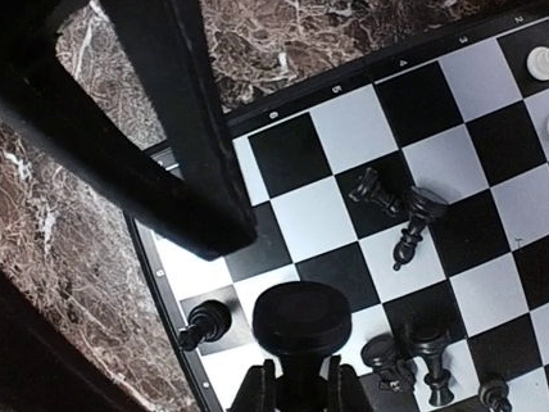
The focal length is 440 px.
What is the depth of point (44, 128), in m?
0.082
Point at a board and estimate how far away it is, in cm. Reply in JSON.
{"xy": [443, 111], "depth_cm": 19.2}
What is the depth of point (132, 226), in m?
0.215
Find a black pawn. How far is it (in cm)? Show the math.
Location: (209, 320)
Edges: (190, 312), (217, 340)
Apparent size = sqrt((217 - 190)^2 + (340 - 312)^2) = 39 px
Actual size ≈ 1.8 cm
Distance from the camera = focal length * actual size / apparent size = 440 * 1.8 / 39 = 20.3 cm
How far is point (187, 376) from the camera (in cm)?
20.6
